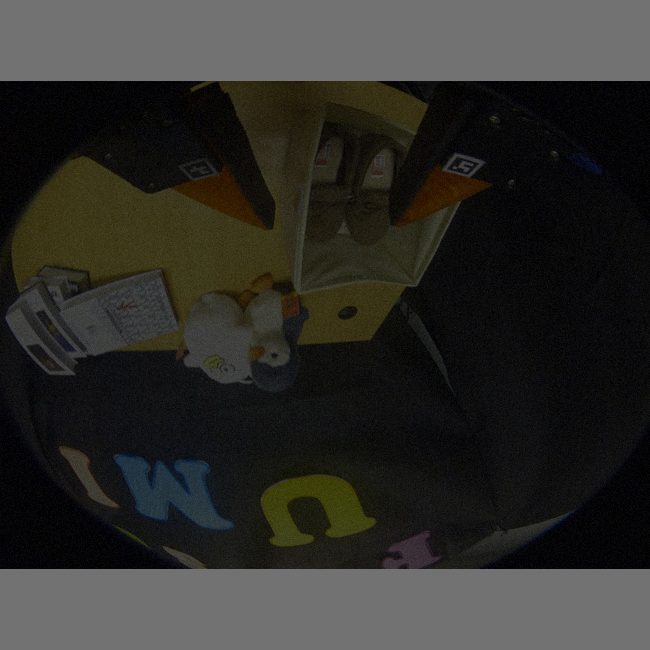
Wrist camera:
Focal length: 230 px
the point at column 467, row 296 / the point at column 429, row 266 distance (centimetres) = 22.7
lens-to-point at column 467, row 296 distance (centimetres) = 73.4
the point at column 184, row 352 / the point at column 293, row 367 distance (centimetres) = 29.6
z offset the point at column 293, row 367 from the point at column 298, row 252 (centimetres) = 15.0
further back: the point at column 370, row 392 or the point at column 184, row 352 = point at column 370, row 392
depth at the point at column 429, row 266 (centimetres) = 87.4
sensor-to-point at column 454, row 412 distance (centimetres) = 74.8
